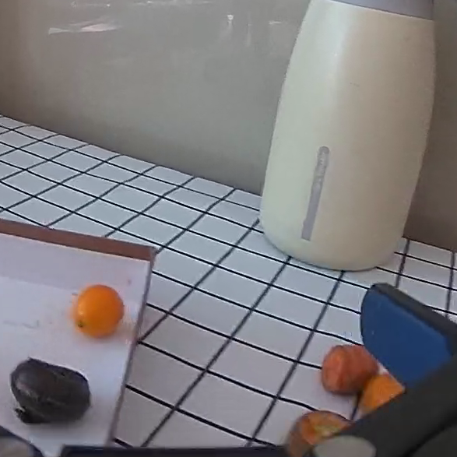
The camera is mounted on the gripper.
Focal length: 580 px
> To stack the cream thermos jug at 356,97 on top of the orange at 96,308, which way across the picture must the cream thermos jug at 356,97 be moved, right or left?
left
> Counting pixel rows from the top of the image, which of the cream thermos jug at 356,97 or the orange at 96,308 has the lower row index?
the cream thermos jug
> If the robot pushed the cream thermos jug at 356,97 sideways toward the orange at 96,308, would it push to the left or right, as seen by the camera?
left
